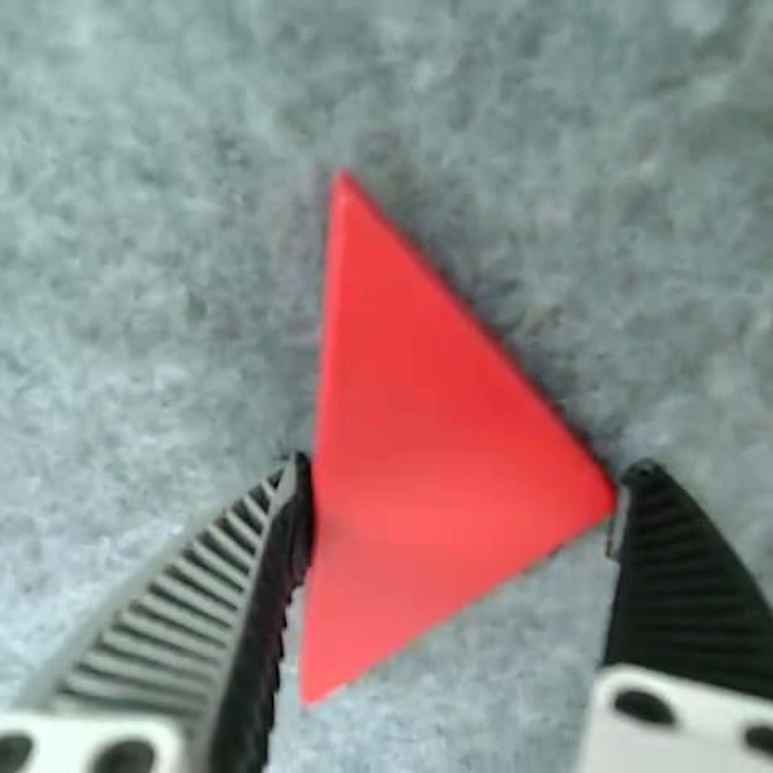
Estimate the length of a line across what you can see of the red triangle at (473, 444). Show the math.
Physical size: about 4.1 cm
Opposite edges: (317, 435), (587, 452)
Size in the image = sqrt((587 - 317)^2 + (452 - 435)^2) = 271 px
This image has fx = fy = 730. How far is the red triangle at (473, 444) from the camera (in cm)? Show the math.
Distance from the camera = focal length * physical size / size in the image = 730 * 4.1 / 271 = 11.0 cm
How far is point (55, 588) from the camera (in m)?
0.14
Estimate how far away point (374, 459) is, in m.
0.11
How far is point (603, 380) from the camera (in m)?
0.11
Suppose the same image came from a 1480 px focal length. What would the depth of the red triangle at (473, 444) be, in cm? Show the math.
Distance from the camera = focal length * physical size / size in the image = 1480 * 4.1 / 271 = 22.4 cm
